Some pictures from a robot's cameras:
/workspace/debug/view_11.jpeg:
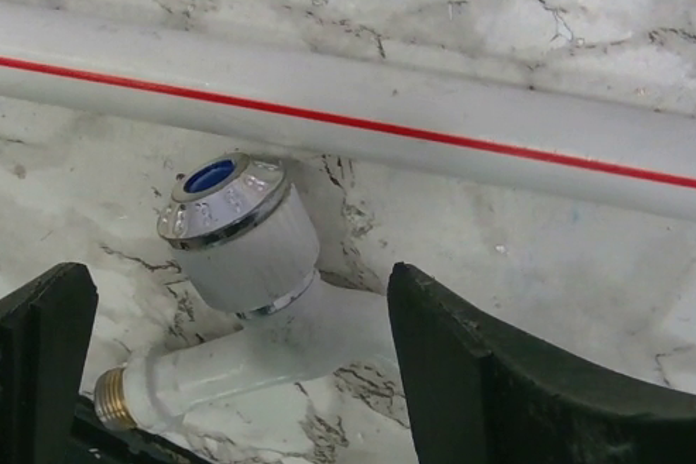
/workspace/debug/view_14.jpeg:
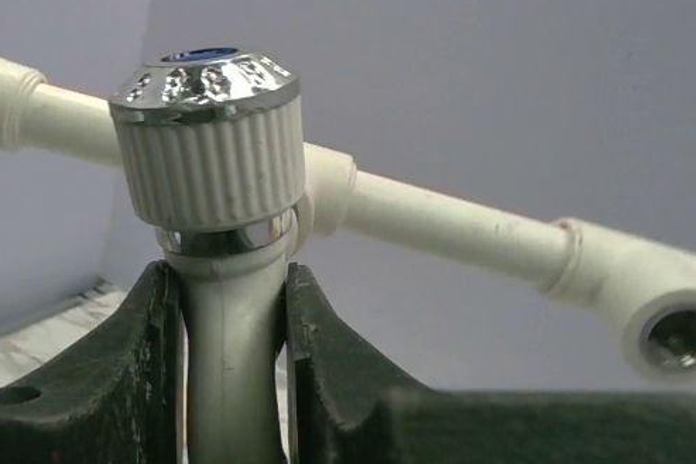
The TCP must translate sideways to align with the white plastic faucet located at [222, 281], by 0.3 cm to the left.
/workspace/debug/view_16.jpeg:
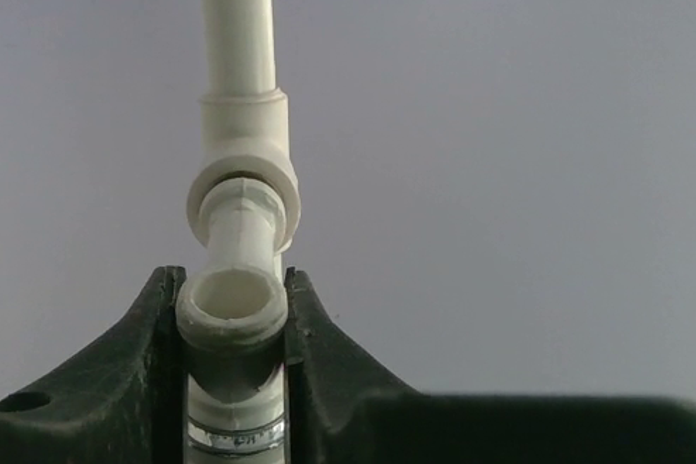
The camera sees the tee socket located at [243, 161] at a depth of 19.9 cm.
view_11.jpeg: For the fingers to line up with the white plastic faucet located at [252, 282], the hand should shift 0.3 cm to the right.
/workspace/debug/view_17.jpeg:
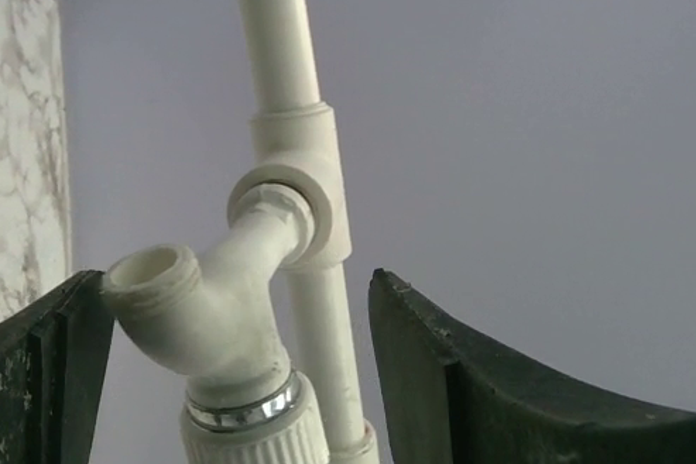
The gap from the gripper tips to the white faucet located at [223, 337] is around 1.7 cm.
